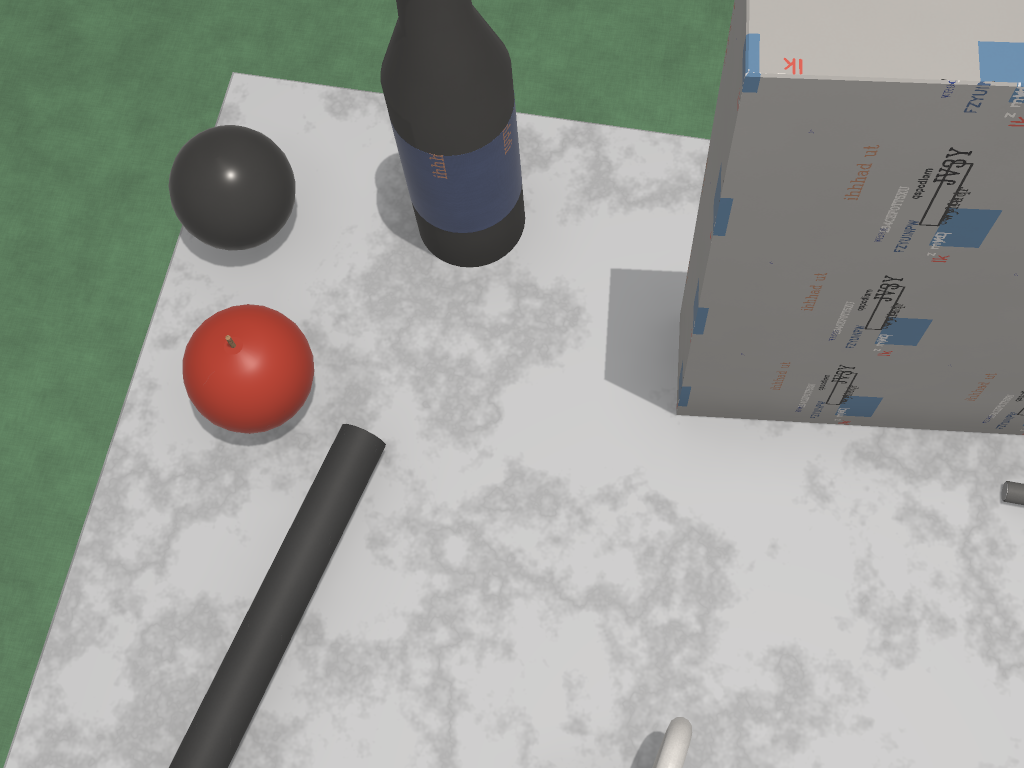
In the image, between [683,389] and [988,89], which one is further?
[683,389]

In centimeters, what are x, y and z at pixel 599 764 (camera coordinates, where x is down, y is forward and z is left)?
(17.9, 58.5, -4.1)

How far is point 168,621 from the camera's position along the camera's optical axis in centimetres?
62.1

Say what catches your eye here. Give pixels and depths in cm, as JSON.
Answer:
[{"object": "ball", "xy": [232, 187], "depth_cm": 63.8}]

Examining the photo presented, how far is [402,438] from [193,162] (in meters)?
0.178

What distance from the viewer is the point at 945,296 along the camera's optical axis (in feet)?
1.617

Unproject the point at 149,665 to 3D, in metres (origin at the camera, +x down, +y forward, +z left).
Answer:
(0.139, 0.613, 0.179)

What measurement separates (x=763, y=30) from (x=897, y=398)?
0.901 feet

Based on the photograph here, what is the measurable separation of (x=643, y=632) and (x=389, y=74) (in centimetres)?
28.9

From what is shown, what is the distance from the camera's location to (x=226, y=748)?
0.577m

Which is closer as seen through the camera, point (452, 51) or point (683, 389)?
point (452, 51)

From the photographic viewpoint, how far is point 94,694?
0.610 meters

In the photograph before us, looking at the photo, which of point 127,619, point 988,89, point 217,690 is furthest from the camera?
point 127,619

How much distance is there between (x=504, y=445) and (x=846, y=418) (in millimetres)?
174

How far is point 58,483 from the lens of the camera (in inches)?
60.03

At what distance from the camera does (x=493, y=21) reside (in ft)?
5.701

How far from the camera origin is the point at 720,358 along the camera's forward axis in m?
0.570

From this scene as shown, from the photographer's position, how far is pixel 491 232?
65.2 centimetres
